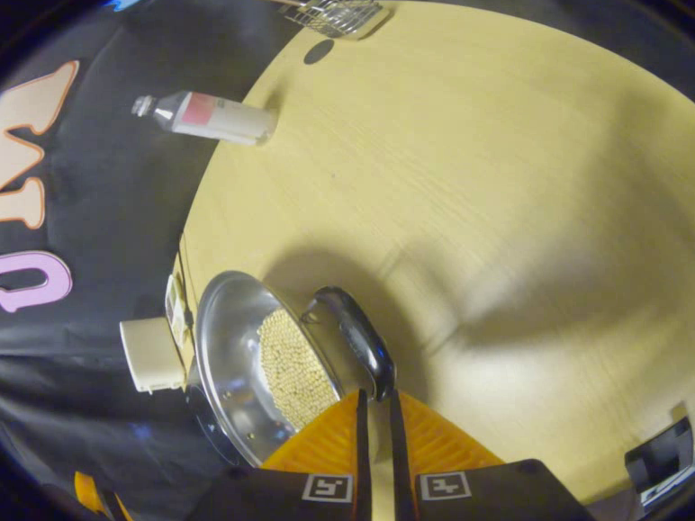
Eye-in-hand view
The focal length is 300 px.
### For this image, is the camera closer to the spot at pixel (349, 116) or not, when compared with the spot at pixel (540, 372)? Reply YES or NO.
NO

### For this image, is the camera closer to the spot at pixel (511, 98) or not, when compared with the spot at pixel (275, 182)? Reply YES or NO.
YES

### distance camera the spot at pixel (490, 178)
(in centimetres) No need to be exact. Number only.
16

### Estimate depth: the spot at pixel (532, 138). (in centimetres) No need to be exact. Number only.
14

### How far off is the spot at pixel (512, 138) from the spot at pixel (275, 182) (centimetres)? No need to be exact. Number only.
26

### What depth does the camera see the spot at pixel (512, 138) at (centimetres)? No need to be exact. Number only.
15

